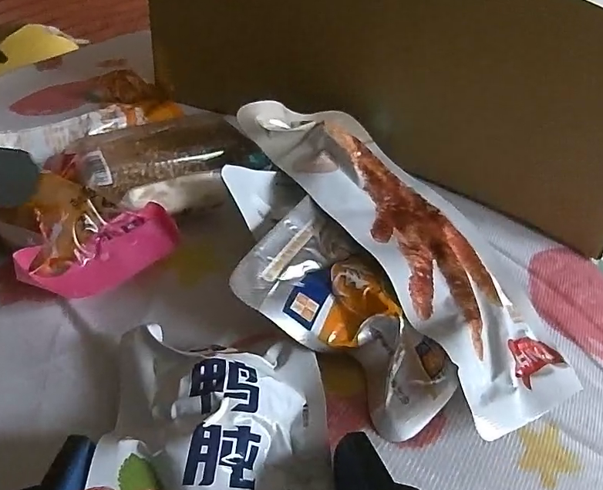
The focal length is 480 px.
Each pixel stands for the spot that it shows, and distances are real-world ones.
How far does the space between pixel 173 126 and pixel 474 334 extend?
175 mm

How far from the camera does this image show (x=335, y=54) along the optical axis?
246mm

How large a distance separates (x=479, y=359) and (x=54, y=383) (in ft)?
0.427

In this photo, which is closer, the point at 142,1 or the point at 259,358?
the point at 259,358

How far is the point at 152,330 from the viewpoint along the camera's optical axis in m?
0.134

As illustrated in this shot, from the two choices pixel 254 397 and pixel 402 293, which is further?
pixel 402 293

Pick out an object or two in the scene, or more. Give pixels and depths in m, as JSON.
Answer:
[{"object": "pink pack", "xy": [104, 253], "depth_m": 0.158}, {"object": "box", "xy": [406, 81], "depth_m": 0.235}]

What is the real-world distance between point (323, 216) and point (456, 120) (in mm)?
110

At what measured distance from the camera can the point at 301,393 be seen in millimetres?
125

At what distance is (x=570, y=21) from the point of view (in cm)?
17.4

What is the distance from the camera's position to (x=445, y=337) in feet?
0.434

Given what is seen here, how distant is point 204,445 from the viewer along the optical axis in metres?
0.099

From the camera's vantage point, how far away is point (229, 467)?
97 mm

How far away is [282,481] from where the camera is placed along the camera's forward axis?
100mm

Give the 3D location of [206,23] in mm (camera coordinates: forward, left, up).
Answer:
(273, 53, 141)

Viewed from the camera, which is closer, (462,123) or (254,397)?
(254,397)

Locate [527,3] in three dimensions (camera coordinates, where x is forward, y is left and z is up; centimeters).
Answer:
(18.1, -10.7, 11.3)

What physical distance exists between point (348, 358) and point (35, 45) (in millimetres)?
682
